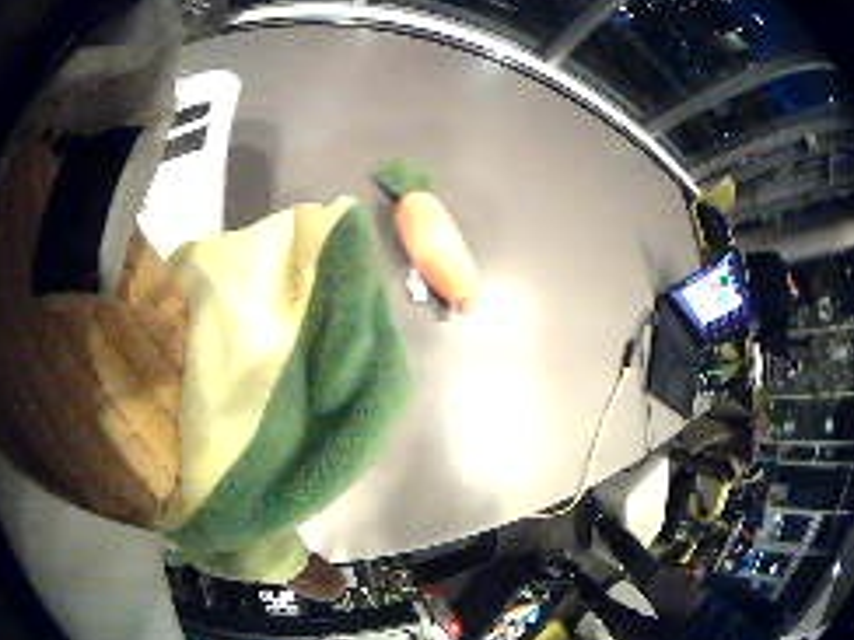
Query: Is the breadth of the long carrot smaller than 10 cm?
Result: Yes.
